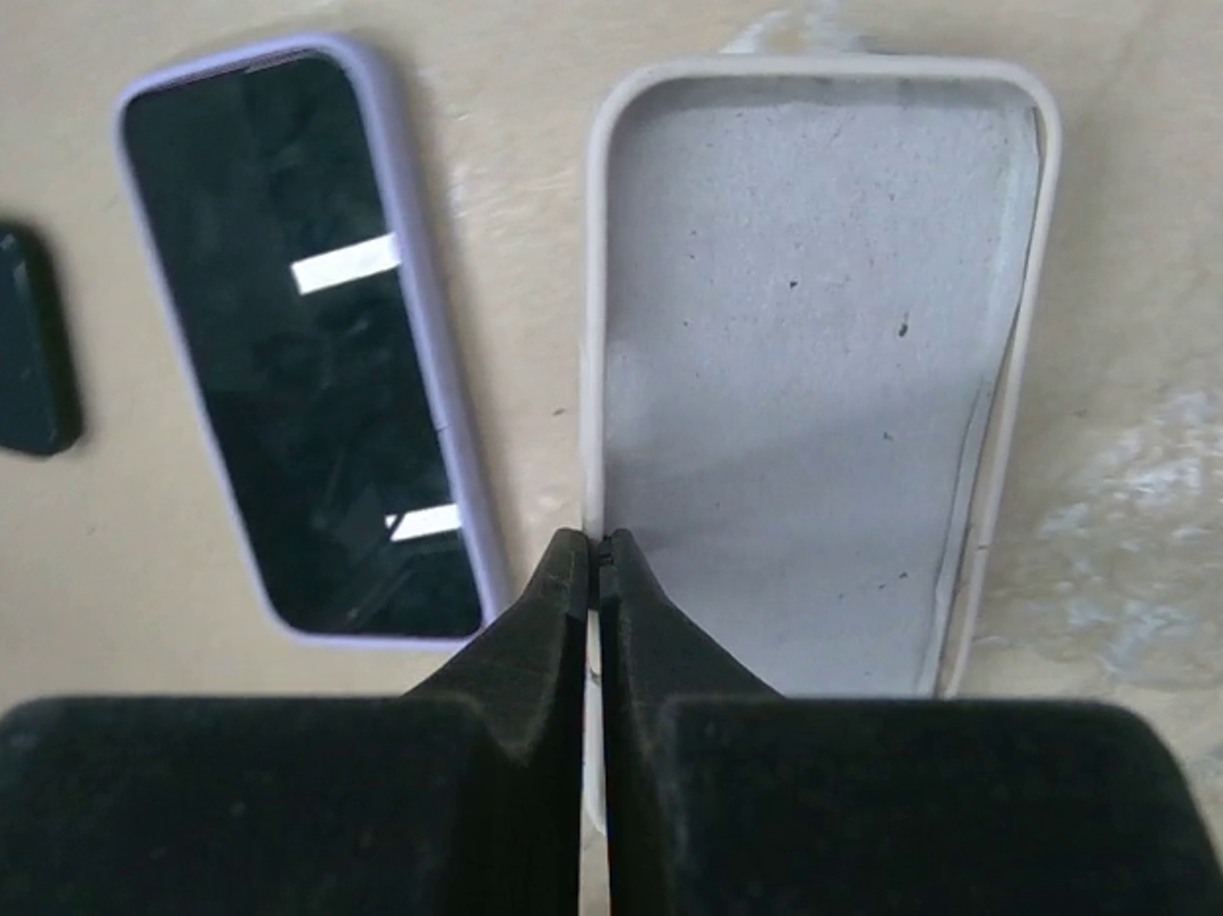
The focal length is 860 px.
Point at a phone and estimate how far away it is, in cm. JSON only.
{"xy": [266, 158], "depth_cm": 19.2}
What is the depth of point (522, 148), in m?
0.184
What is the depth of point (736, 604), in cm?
16.4
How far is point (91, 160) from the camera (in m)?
0.223
